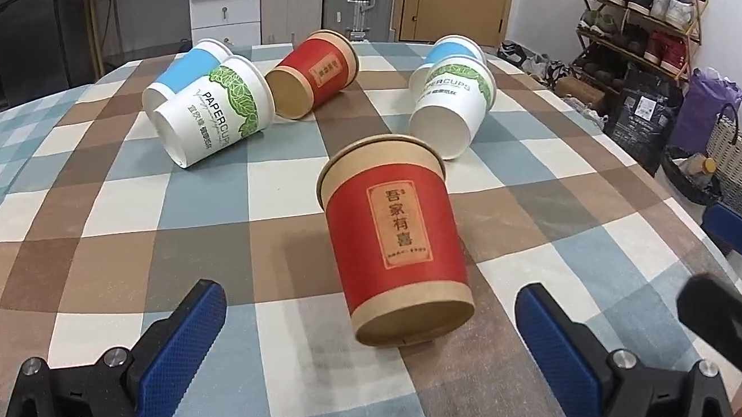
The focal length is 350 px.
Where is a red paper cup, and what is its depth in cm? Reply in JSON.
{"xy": [380, 191], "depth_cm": 15.4}
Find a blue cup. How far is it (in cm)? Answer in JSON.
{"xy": [210, 53], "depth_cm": 29.4}
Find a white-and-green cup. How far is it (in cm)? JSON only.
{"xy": [229, 104], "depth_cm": 24.8}
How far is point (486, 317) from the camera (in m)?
0.17
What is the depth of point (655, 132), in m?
1.10
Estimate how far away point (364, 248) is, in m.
0.14
